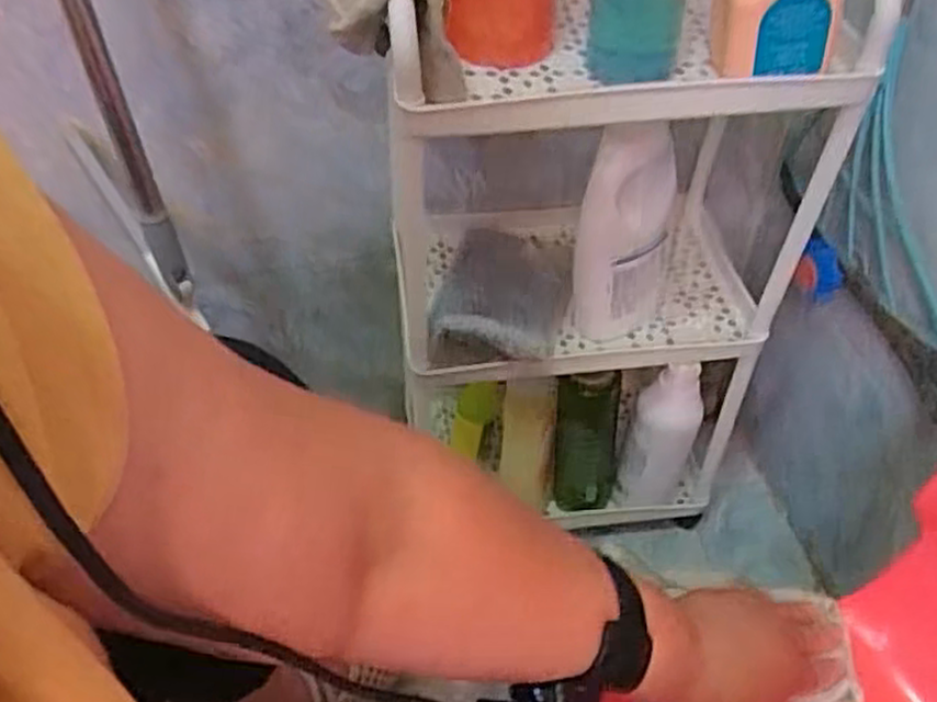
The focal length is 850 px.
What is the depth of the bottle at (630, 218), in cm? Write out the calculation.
Endpoints: (642, 121), (604, 339)
Actual span ≈ 17.8 cm
Span in the image = √((642 − 604)² + (339 − 121)²) = 221 px
Depth = focal length × actual span ÷ span in the image = 850 × 17.8 ÷ 221 = 68.5 cm
